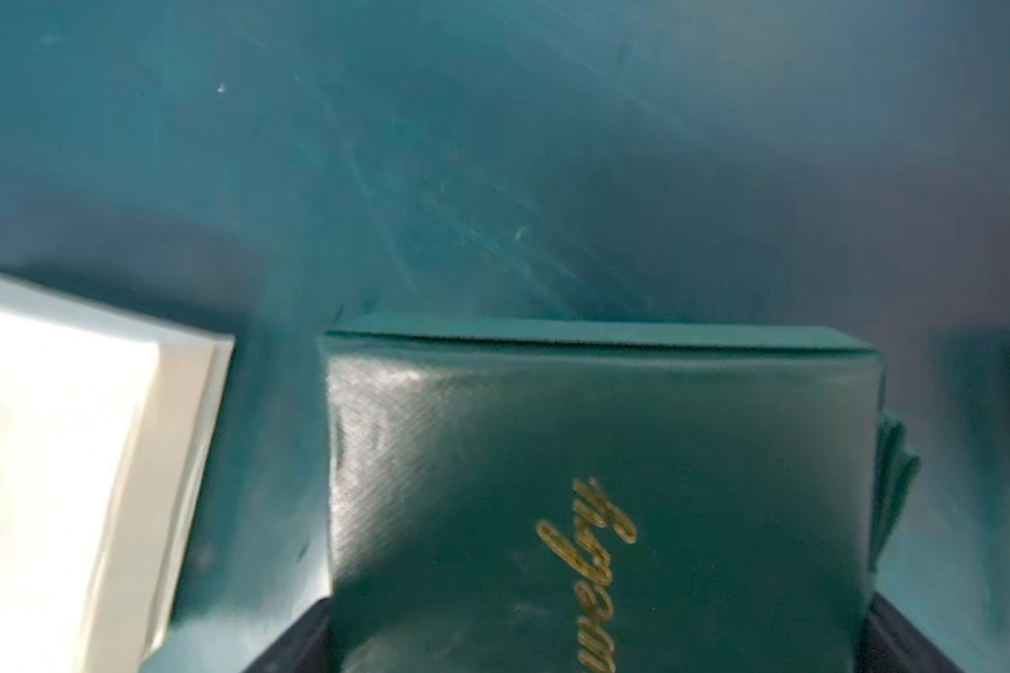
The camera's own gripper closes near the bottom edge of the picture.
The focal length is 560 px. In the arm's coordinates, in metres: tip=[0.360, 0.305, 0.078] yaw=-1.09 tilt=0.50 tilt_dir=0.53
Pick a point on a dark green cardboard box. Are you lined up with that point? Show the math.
Dark green cardboard box: pixel (614, 501)
Where the gripper would land: (610, 652)
Offset right in the picture: about 0.000 m
Offset up in the picture: about 0.028 m
Picture right, in the arm's axes = (cos(yaw), sin(yaw)) = (cos(-1.09), sin(-1.09)) = (0.462, -0.887)
Picture up, in the arm's axes = (-sin(yaw), cos(yaw)) = (0.887, 0.462)
Move = offset right * picture right + offset up * picture up = 0.000 * (0.462, -0.887) + 0.028 * (0.887, 0.462) = (0.025, 0.013) m
Target = tip + move = (0.360, 0.305) + (0.025, 0.013) = (0.385, 0.318) m
Distance to move = sqrt(0.025^2 + 0.013^2) = 0.028 m
Lined up (within 0.02 m)? 0.028 >= 0.02, so no
